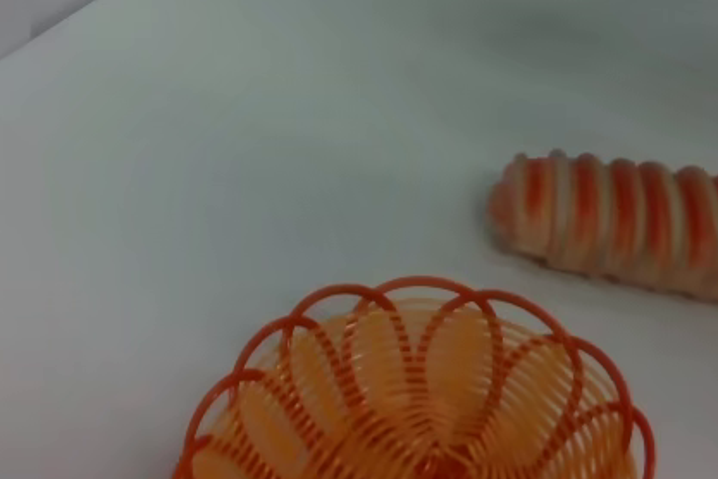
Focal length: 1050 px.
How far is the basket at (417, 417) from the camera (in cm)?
40.2
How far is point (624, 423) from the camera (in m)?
0.398
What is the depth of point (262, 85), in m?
0.587
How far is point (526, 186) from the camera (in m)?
0.477
